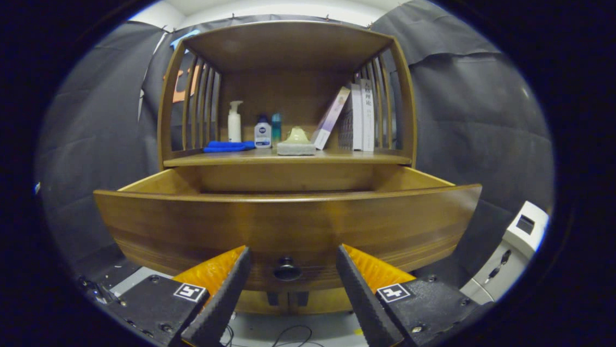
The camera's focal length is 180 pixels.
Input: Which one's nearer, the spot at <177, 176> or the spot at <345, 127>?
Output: the spot at <177, 176>
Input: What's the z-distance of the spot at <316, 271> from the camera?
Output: 15.0 cm
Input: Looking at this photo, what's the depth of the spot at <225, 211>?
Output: 12.5 cm
